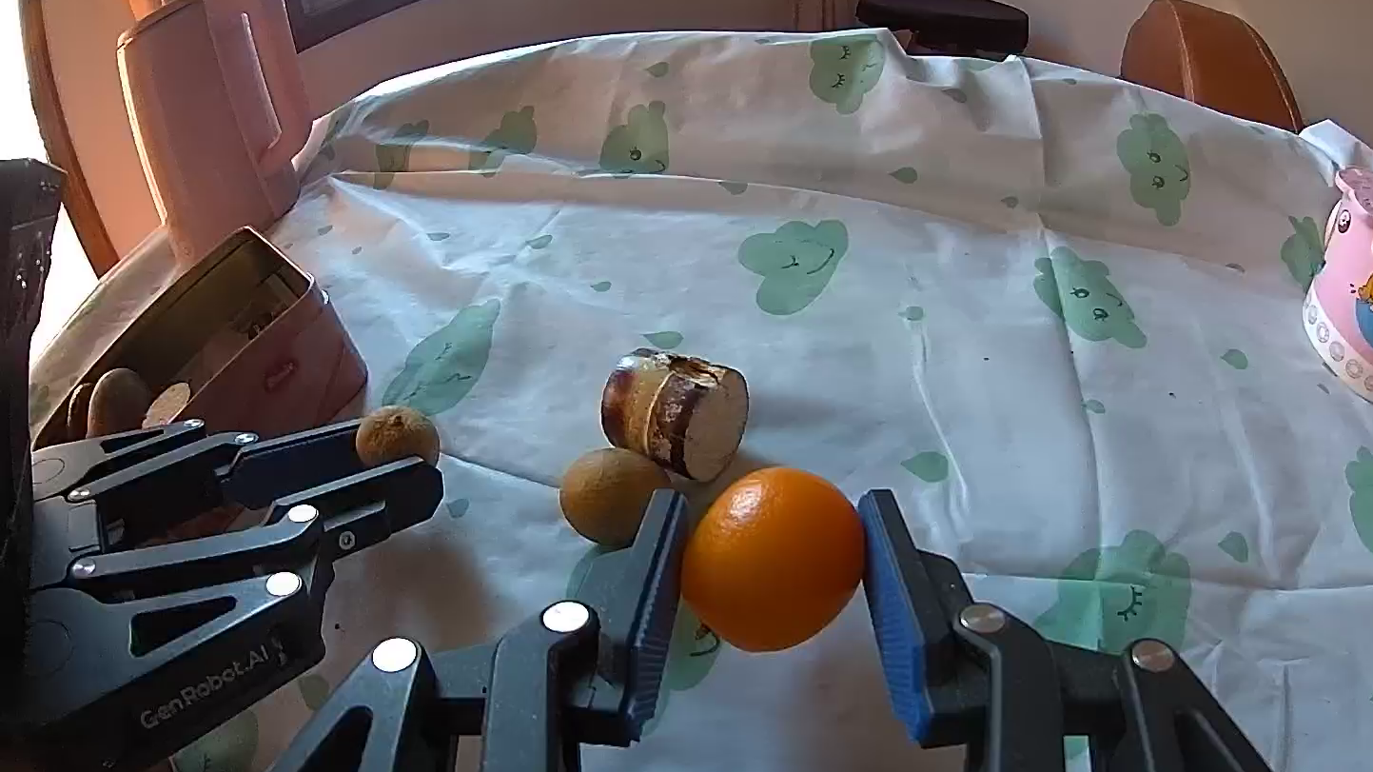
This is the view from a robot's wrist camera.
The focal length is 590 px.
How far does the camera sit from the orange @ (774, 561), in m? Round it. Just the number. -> 0.10
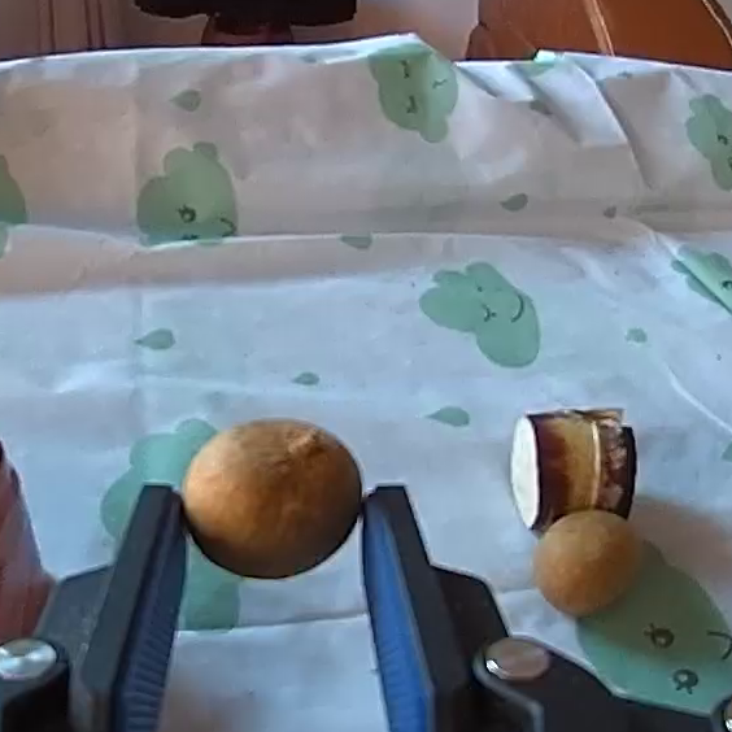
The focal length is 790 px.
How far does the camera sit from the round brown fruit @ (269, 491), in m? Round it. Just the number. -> 0.11
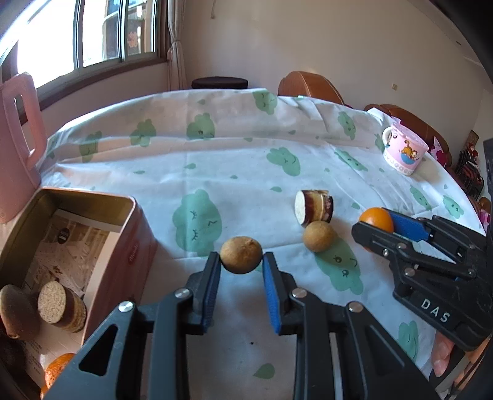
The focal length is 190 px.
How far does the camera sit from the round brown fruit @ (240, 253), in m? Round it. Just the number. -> 0.11
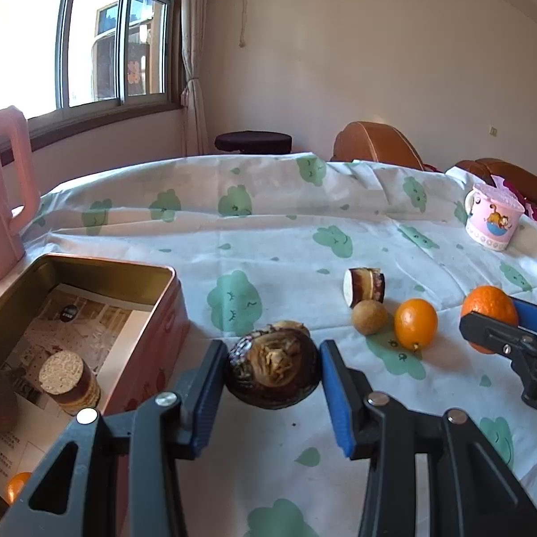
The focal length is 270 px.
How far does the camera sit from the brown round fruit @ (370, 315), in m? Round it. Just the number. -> 0.19
